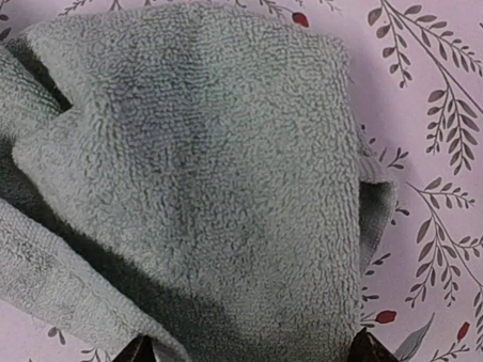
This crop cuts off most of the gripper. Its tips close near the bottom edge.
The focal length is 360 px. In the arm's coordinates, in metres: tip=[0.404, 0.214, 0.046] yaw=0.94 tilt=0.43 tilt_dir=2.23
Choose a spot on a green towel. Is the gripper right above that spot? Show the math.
Green towel: pixel (161, 174)
Going straight down, the gripper lands at: (252, 353)
Error right in the picture ≈ -0.021 m
Error up in the picture ≈ 0.051 m
Picture right, in the arm's axes = (cos(yaw), sin(yaw)) = (cos(0.94), sin(0.94)) = (0.590, 0.808)
Picture up, in the arm's axes = (-sin(yaw), cos(yaw)) = (-0.808, 0.590)
Move = error right · picture right + error up · picture up = -0.021 · (0.590, 0.808) + 0.051 · (-0.808, 0.590) = (-0.054, 0.013) m
New position = tip + move = (0.404, 0.214) + (-0.054, 0.013) = (0.350, 0.227) m
Length of the move = √((-0.054)² + 0.013²) = 0.056 m
Lined up (within 0.02 m)? 0.056 ≥ 0.02, so no
